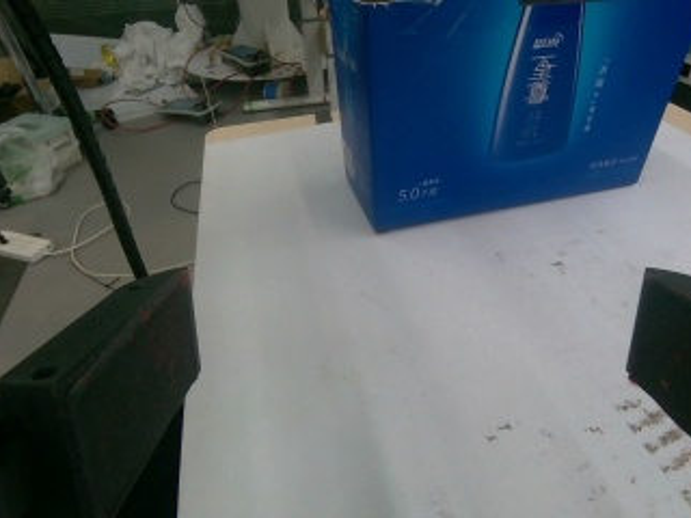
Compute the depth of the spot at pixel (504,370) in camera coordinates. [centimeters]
26.9 centimeters
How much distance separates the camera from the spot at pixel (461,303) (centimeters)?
31.4 centimeters
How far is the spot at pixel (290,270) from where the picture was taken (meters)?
0.365 meters
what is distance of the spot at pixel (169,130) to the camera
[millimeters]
2739 millimeters
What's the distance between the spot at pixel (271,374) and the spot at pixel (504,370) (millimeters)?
139 millimeters
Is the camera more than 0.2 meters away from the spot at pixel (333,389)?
Yes
